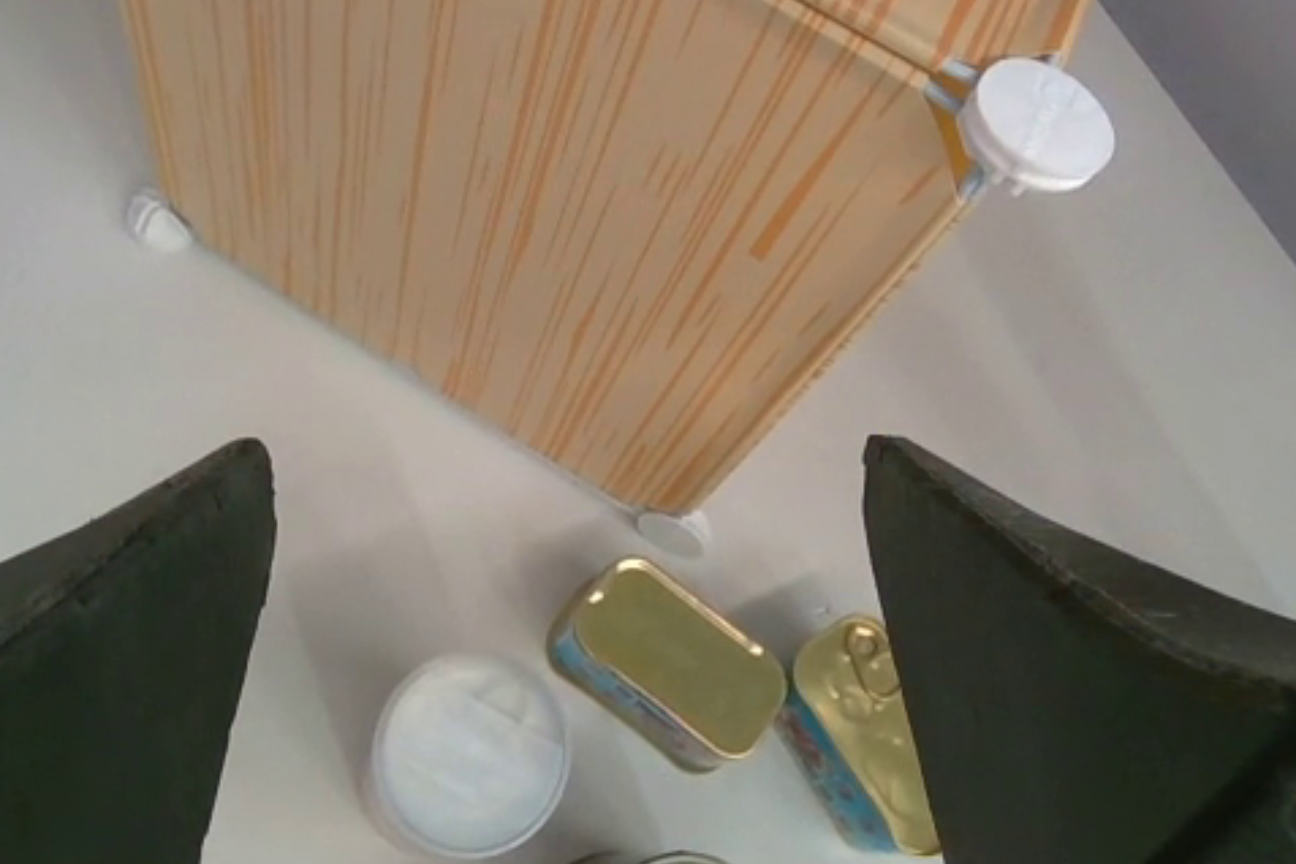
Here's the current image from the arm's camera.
Compared with the gold tin located at [637, 642], is the white lid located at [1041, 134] the object that calls for a wider grip from the robot hand?
no

Should a claim that the gold tin located at [637, 642] takes up less space than the white lid be corrected?
yes

Would panning the wrist camera slightly right bring the white lid nearer the image centre?
yes

